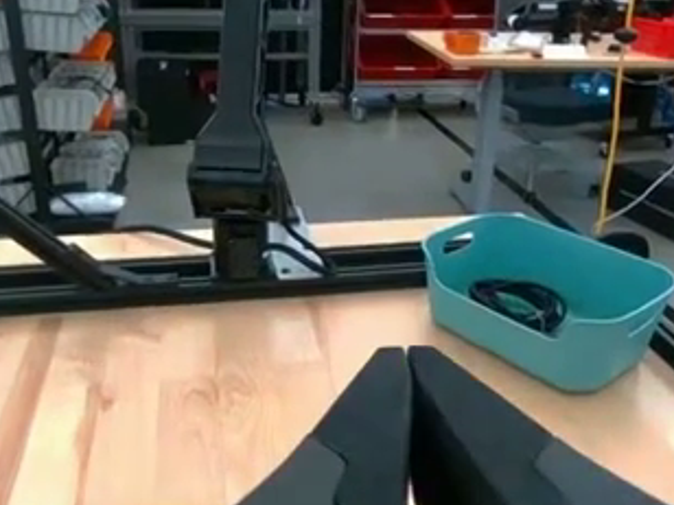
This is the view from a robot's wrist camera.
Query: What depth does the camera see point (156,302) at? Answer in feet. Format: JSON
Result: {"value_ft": 2.2}
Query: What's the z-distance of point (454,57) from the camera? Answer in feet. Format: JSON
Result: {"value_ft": 8.0}
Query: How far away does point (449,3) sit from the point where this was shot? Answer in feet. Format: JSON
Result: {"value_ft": 13.9}
